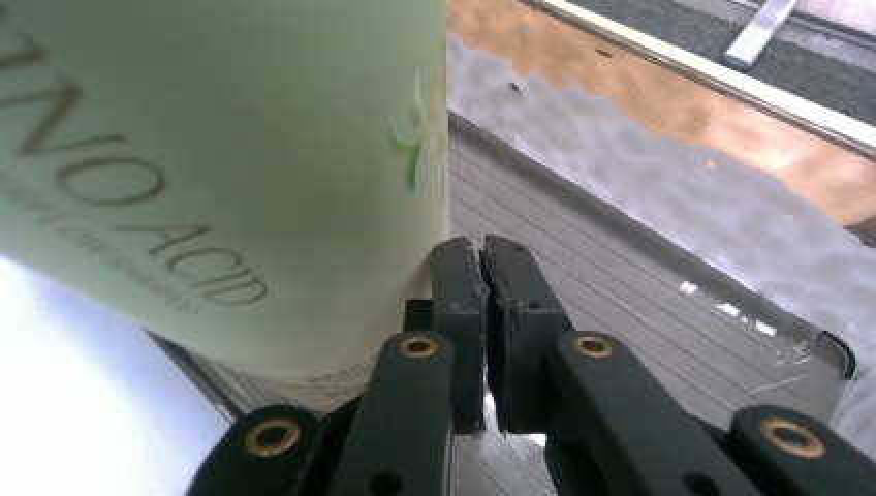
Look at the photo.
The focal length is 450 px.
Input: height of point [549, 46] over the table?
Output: 5.5 cm
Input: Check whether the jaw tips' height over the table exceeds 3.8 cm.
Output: yes
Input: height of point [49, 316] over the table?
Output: 0.0 cm
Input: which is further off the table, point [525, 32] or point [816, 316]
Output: point [525, 32]
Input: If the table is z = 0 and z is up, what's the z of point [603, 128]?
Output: 3.1 cm
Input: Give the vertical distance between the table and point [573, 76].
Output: 4.7 cm
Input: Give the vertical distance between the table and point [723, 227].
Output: 1.5 cm
